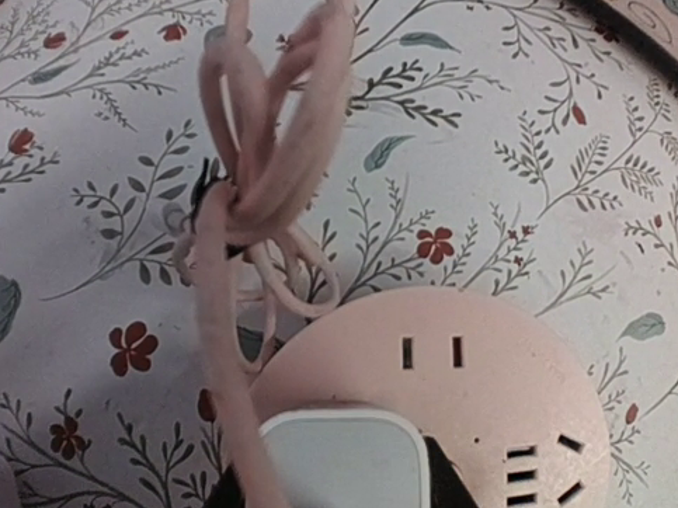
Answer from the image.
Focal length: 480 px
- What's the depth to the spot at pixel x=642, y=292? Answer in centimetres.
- 16.7 cm
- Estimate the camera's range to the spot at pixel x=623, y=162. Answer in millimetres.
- 188 mm
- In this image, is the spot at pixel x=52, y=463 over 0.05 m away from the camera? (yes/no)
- Yes
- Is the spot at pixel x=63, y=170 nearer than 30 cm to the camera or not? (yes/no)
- Yes
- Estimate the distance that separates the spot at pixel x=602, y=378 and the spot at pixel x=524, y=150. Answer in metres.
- 0.094 m
